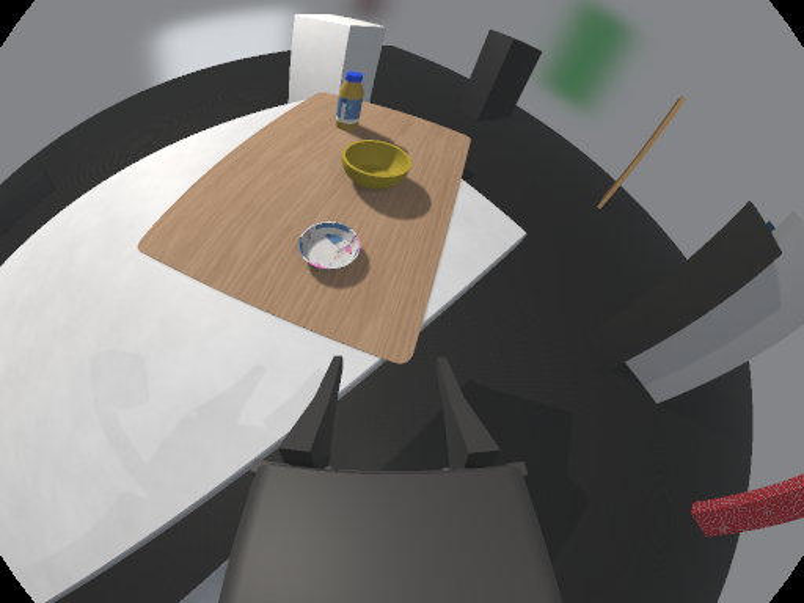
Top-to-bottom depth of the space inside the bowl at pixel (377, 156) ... 3.5 cm
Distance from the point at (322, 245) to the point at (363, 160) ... 18.3 cm
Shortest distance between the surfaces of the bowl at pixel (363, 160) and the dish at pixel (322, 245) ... 7.8 cm
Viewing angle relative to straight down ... 33°
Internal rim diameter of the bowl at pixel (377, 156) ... 9.2 cm
